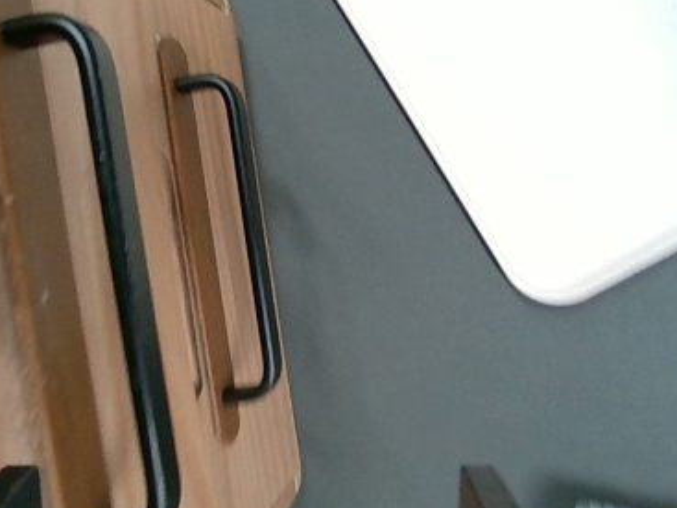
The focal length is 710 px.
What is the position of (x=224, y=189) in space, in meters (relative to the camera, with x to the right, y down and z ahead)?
(-0.065, -0.036, 0.396)

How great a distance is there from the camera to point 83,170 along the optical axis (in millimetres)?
253

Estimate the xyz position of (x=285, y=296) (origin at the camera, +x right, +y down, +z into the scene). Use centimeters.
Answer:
(-3.8, 3.0, 50.0)

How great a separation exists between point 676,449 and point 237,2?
0.410 meters

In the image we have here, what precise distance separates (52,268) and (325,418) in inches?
12.22

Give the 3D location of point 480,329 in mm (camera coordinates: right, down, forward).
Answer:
(92, 49, 477)

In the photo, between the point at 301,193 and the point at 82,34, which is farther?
the point at 301,193

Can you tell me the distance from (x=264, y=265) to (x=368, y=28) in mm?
192

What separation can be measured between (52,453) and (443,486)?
333mm

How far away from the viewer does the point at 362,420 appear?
1.631 feet

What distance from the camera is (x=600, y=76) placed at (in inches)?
17.57

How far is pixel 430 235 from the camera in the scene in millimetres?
477

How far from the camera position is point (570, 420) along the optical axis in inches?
18.52

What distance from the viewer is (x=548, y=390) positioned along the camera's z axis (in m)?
0.472

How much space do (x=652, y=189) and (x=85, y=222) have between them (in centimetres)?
34.6

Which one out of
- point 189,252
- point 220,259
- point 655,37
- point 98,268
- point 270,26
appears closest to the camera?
point 98,268

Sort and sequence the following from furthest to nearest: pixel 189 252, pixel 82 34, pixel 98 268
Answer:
pixel 189 252 > pixel 98 268 > pixel 82 34

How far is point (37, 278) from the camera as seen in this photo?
0.215m

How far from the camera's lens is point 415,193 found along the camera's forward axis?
0.477m

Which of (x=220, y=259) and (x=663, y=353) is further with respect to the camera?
(x=663, y=353)

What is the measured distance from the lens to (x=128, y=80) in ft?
1.016

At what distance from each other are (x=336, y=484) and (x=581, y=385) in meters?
0.179

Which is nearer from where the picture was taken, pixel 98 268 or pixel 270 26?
pixel 98 268
